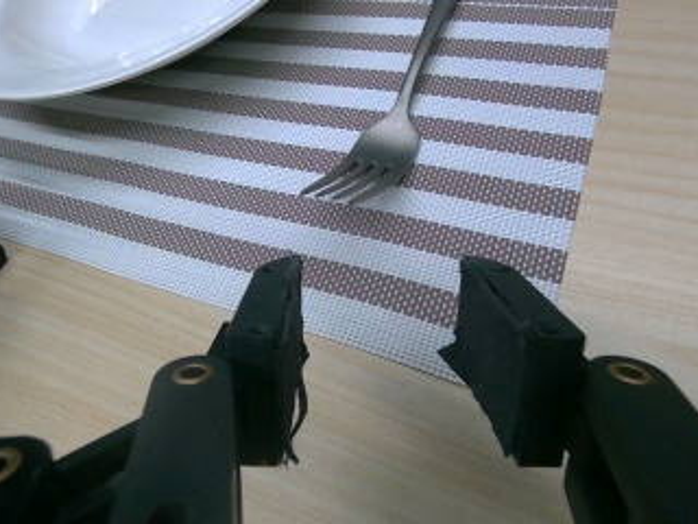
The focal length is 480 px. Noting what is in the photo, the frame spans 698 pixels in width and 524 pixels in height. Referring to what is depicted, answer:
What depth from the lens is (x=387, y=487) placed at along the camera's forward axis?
0.123 m

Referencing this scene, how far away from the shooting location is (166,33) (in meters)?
0.230

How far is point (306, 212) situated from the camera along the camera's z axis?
17.1cm

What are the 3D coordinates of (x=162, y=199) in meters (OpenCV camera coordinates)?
(-0.075, -0.025, 0.188)

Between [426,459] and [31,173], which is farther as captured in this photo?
[31,173]

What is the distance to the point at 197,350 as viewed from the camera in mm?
153

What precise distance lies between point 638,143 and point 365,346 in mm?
113

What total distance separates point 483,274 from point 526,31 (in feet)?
0.484

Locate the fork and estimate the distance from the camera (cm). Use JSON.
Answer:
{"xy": [380, 140], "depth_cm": 17.6}

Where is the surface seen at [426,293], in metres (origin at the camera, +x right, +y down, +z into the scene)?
(0.024, 0.010, 0.147)

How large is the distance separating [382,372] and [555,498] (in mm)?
53

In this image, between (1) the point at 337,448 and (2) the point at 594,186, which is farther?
(2) the point at 594,186

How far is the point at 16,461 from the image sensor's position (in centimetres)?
5.4

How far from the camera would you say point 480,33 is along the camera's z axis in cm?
19.7

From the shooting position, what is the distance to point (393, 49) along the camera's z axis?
0.668ft

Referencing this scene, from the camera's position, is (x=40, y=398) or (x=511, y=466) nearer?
(x=511, y=466)

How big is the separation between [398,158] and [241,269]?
6.8cm

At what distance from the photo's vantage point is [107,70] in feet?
0.583
